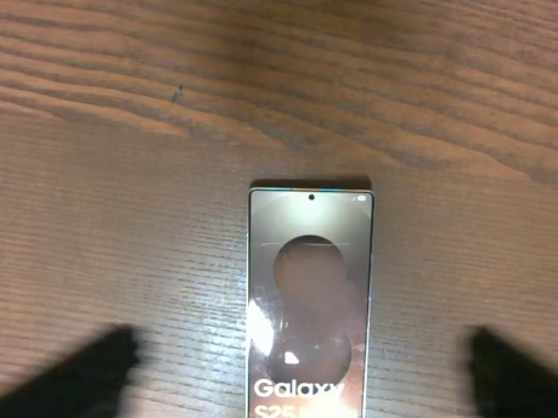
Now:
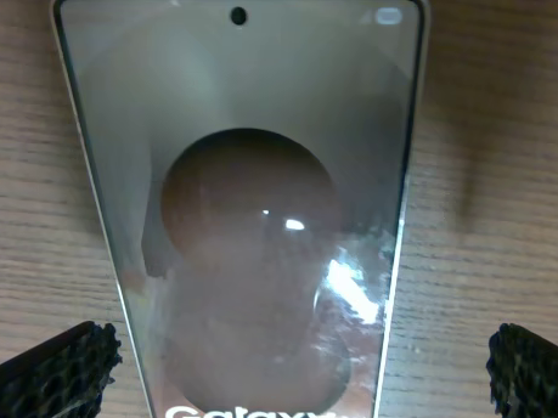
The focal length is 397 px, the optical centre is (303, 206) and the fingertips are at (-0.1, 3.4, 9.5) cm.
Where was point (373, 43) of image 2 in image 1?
[357, 206]
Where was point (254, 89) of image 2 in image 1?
[315, 221]
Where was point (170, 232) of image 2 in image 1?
[275, 279]
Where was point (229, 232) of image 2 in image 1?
[299, 279]
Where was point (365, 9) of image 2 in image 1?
[353, 195]
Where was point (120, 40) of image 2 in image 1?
[269, 204]
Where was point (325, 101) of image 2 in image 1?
[340, 226]
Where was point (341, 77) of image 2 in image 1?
[345, 217]
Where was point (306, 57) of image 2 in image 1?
[333, 211]
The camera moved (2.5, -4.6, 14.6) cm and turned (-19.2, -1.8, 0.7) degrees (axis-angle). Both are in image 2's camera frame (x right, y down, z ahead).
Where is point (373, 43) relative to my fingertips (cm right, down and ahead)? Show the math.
In image 1: (357, 206)
Lens distortion: small
With the camera's turn undone = (357, 206) rotated by (19.2, 1.8, -0.7) degrees = (373, 67)
Shift in y = 67 - 43 = 24 px
Pixels from centre = 67 - 206 = -139 px
Depth = (focal length · move down - pixels from centre · move ahead) / shift = (397 · (-4.6) - (-139) · 14.6) / 24 = (-1826.2 - (-2029.4)) / 24 = 203.2 / 24 = 8.5 cm
Right of the camera = (x - centre x) · depth / focal length = (373 - 303) · 8.5 / 397 = 1.5 cm
Down from the camera = (y - centre y) · depth / focal length = (43 - 206) · 8.5 / 397 = -3.5 cm
Offset = (right, down, depth) - fingertips = (1.5, -3.5, 8.5) - (-0.1, 3.4, 9.5) = (1.6, -6.9, -1.0) cm
Between the fingers? no
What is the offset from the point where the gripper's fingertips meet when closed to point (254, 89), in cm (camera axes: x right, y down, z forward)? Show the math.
In image 1: (315, 221)
Lens distortion: small
With the camera's turn undone = (315, 221) rotated by (19.2, 1.8, -0.7) degrees = (328, 84)
Shift in x = 328 - 254 = 74 px
Pixels from centre = 328 - 303 = 25 px
Depth = (focal length · move right - pixels from centre · move ahead) / shift = (397 · 2.5 - 25 · 14.6) / 74 = (992.5 - 365) / 74 = 627.5 / 74 = 8.5 cm
Right of the camera = (x - centre x) · depth / focal length = (254 - 303) · 8.5 / 397 = -1.0 cm
Down from the camera = (y - centre y) · depth / focal length = (89 - 206) · 8.5 / 397 = -2.5 cm
Offset = (right, down, depth) - fingertips = (-1.0, -2.5, 8.5) - (-0.1, 3.4, 9.5) = (-0.9, -5.9, -1.0) cm
Between the fingers? no
